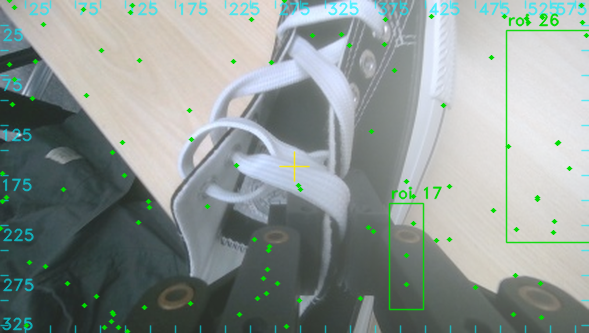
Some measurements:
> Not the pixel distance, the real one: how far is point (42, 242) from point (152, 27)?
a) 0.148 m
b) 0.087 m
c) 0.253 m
c)
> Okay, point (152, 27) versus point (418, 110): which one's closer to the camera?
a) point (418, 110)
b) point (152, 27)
a)
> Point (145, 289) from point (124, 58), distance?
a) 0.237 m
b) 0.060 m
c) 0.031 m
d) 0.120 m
a)
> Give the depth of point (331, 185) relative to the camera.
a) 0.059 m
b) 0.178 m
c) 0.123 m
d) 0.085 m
d)
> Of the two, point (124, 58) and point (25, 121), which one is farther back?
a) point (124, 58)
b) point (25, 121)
b)
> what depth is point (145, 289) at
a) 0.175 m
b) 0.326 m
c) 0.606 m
b)
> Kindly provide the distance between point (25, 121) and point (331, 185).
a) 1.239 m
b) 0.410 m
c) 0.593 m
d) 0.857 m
c)
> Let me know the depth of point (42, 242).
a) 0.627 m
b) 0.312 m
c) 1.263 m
b)
